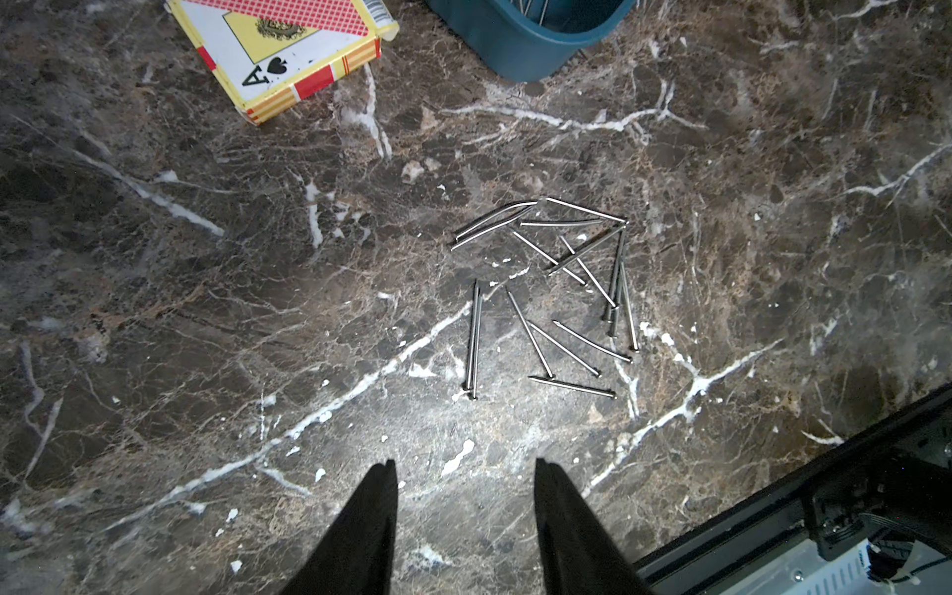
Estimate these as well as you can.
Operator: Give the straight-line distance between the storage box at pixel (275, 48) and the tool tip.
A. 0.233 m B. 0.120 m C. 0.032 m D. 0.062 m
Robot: A.
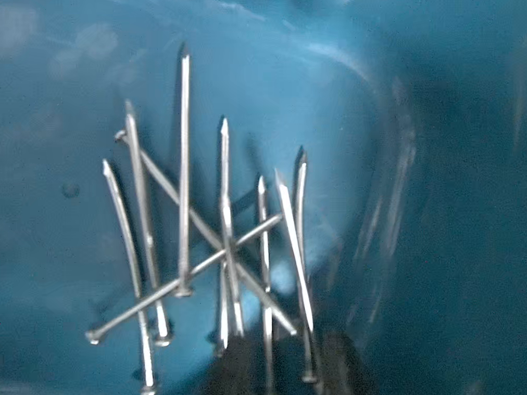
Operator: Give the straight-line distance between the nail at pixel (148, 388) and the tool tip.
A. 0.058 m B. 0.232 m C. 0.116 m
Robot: A.
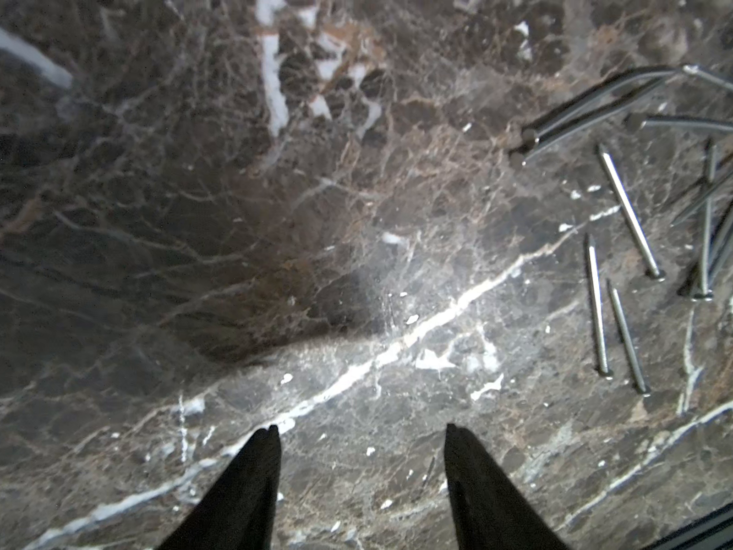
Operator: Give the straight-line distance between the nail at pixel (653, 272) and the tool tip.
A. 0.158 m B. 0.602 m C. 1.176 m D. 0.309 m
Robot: A.
